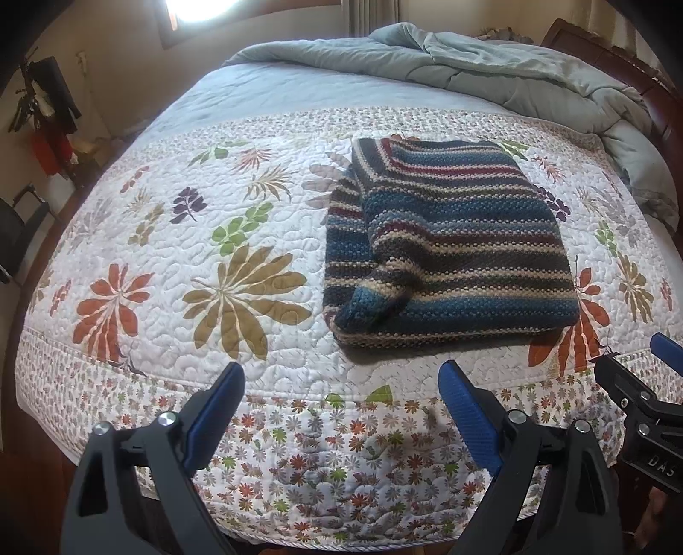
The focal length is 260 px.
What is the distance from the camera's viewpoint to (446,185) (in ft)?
0.81

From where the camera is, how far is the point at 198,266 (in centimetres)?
27.7

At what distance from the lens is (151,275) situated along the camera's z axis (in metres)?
0.27

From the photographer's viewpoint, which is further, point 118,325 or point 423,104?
point 423,104

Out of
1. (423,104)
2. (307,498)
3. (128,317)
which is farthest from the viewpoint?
(423,104)

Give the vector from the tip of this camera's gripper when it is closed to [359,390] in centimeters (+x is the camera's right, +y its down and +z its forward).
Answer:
(1.6, 5.0, 7.7)

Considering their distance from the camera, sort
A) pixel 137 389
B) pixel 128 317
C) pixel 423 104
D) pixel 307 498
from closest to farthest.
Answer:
pixel 307 498 < pixel 137 389 < pixel 128 317 < pixel 423 104

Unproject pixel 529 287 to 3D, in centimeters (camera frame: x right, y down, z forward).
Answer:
(17.3, -0.2, 19.5)

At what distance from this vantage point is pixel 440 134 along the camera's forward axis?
432 millimetres

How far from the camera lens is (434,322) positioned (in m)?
0.20

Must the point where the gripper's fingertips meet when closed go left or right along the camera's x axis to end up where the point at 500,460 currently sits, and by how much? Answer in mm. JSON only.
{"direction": "right", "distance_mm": 52}

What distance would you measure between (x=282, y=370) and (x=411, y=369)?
113mm

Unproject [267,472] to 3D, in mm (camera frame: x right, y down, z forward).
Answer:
(-61, 154, 175)

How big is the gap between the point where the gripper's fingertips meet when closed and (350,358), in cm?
9.5

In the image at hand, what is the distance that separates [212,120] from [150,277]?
548 millimetres

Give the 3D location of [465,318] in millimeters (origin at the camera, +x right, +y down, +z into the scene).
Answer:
(103, 24, 197)

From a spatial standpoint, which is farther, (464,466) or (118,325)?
(118,325)

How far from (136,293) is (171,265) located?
6.3cm

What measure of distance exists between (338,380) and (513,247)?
20.1 cm

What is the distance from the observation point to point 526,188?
0.715 feet

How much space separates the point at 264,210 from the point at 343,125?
0.29m

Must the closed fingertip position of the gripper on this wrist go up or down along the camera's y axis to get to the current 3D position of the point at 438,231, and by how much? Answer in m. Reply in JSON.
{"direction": "up", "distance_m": 0.087}

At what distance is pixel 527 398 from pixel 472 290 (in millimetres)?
123

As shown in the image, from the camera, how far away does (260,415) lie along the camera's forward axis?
0.663 feet

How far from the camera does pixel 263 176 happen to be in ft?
1.23

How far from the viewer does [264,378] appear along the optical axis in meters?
0.22

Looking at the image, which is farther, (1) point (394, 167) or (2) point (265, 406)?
(1) point (394, 167)
